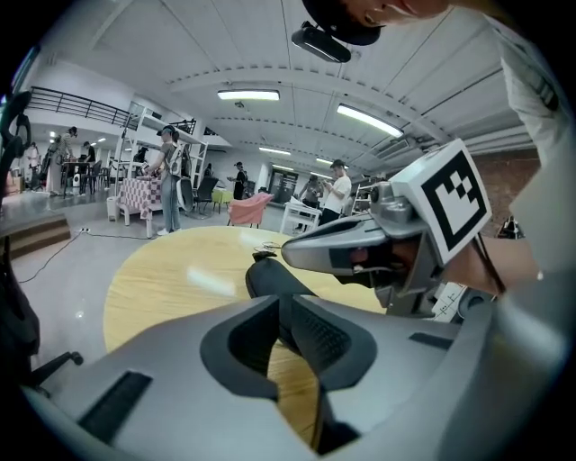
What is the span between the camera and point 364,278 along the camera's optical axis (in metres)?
0.153

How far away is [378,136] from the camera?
248.6 cm

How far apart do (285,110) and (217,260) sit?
360.7 centimetres

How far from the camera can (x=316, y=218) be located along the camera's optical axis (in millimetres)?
2141

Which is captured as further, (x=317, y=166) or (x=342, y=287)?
(x=317, y=166)

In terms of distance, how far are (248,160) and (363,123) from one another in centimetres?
403.1

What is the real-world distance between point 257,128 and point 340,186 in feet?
11.352

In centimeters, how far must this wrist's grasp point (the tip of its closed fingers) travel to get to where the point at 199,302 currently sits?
15.8

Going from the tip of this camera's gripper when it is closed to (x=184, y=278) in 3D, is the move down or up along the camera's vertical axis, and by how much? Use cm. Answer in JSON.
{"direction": "down", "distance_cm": 3.2}

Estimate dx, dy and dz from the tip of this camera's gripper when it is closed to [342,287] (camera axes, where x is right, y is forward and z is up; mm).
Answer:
(122, 180, -83)

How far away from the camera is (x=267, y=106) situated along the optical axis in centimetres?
246.0

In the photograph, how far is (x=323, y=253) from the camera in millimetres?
117

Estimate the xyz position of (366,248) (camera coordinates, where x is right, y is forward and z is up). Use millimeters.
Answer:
(65, 101, -16)

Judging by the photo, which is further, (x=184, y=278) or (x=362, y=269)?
(x=184, y=278)

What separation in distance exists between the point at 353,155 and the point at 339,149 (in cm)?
52.5

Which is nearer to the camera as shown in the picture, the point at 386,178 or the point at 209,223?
the point at 209,223

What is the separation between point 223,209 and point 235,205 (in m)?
2.429

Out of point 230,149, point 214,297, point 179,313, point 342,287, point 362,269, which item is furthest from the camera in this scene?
point 230,149

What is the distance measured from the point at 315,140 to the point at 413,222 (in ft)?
15.326

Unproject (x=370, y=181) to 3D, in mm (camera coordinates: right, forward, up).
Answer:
(2600, 3717, 1513)

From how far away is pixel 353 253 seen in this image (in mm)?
104

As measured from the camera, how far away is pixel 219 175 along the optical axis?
4869mm

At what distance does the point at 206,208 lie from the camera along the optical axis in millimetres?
3754

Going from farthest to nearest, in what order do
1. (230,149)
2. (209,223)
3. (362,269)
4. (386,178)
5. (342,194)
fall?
(230,149) > (386,178) > (209,223) > (342,194) > (362,269)

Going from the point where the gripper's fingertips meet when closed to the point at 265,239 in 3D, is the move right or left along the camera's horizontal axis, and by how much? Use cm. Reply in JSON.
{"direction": "left", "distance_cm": 8.5}

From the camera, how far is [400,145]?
7.025 feet

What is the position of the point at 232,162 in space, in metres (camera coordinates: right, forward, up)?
(-2.116, 4.752, 2.621)
